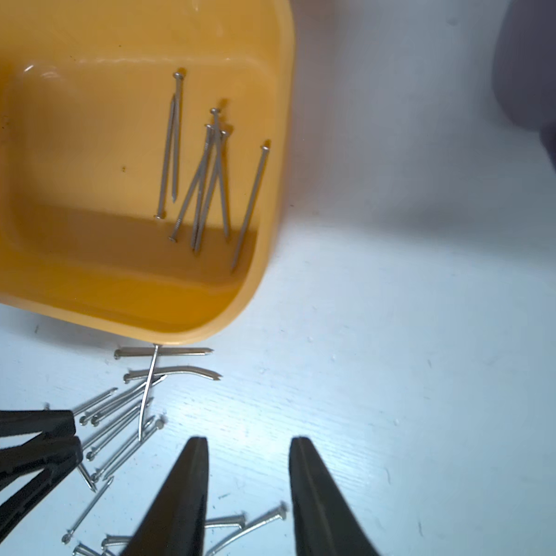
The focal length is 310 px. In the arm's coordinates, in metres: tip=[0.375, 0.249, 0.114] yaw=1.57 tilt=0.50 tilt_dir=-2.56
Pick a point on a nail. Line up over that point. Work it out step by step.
Nail: pixel (247, 218)
Going straight down, the gripper lands at: (295, 354)
Offset right in the picture ≈ -0.031 m
Offset up in the picture ≈ 0.078 m
Picture right, in the arm's axes = (cos(yaw), sin(yaw)) = (cos(1.57), sin(1.57)) = (0.001, 1.000)
Picture up, in the arm's axes = (-sin(yaw), cos(yaw)) = (-1.000, 0.001)
Move = offset right * picture right + offset up * picture up = -0.031 * (0.001, 1.000) + 0.078 * (-1.000, 0.001) = (-0.078, -0.031) m
Target = tip + move = (0.375, 0.249) + (-0.078, -0.031) = (0.297, 0.218) m
Distance to move = sqrt((-0.078)^2 + (-0.031)^2) = 0.084 m
Already lined up (within 0.02 m)? 0.084 >= 0.02, so no
